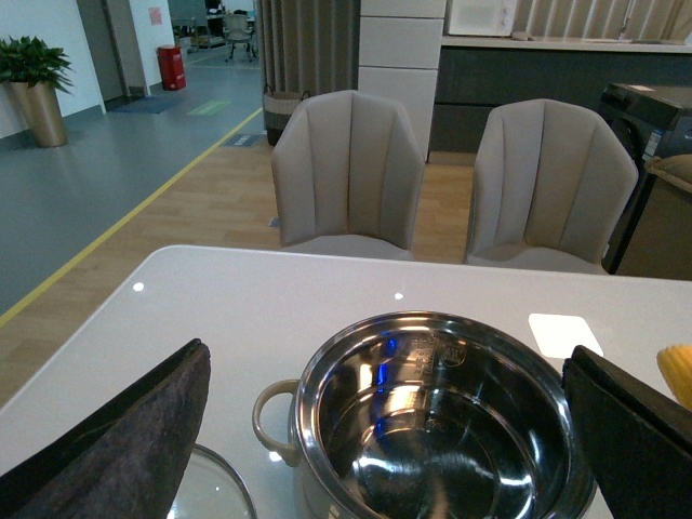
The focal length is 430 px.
The sideways correction needed to align the end effector with the lid seen at (212,491) is 139 millimeters to the left.
The gripper's remaining advance to be level with the lid seen at (212,491) is 177 millimeters.
The gripper, to aim squarely at the lid seen at (212,491), must move in the image down.
